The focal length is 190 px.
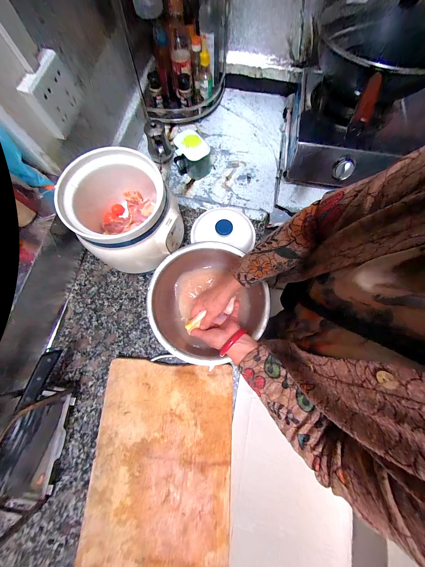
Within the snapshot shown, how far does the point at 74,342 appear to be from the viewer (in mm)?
492

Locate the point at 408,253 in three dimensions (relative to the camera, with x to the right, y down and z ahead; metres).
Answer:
(0.177, -0.027, 0.173)

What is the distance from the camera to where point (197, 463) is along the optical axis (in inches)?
16.45

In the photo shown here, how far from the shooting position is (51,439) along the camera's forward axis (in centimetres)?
42.0

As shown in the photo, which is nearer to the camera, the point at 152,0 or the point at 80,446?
the point at 80,446

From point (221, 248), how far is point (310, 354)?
12.35 inches

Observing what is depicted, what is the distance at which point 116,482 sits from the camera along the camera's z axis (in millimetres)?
405

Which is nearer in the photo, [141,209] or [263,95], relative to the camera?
[141,209]

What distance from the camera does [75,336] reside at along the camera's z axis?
0.495 meters

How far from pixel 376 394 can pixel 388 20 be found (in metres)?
0.870

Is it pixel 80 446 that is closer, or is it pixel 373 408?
pixel 373 408

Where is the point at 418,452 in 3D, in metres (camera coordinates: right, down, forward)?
(0.150, 0.123, 0.140)

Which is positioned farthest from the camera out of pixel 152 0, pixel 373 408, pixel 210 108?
pixel 210 108

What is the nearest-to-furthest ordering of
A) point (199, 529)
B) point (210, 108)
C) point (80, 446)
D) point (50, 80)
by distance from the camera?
point (50, 80) < point (199, 529) < point (80, 446) < point (210, 108)

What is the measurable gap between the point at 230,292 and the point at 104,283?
363mm

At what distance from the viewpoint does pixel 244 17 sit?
1.965 feet

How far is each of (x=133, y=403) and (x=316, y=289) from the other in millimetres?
457

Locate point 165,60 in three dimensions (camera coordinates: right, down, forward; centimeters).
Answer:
(-16.2, -77.3, 66.5)

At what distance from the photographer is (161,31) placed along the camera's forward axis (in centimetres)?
56.9

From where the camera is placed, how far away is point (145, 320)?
0.511m

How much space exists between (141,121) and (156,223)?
505mm

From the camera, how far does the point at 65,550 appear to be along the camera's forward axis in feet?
1.268

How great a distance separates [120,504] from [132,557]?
79mm
